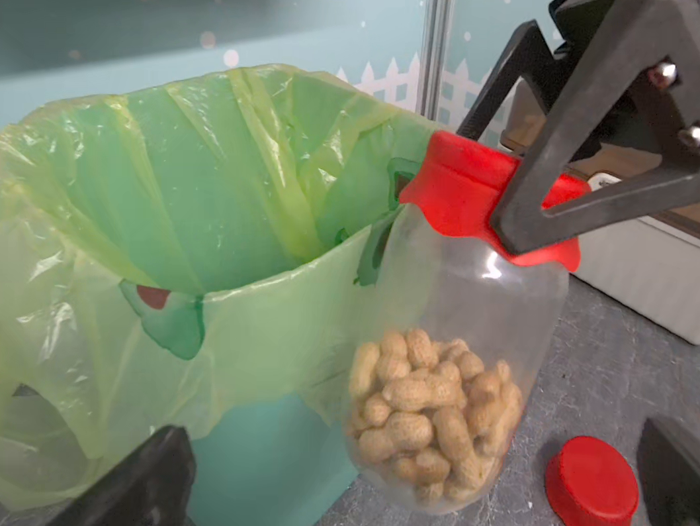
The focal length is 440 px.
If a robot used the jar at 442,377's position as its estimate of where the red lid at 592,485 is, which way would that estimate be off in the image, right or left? left
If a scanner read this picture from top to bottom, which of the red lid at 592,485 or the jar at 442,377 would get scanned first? the jar
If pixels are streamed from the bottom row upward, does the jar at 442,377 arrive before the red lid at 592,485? no
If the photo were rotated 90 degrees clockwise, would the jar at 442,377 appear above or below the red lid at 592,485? above
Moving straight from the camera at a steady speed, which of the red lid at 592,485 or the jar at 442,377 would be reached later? the red lid
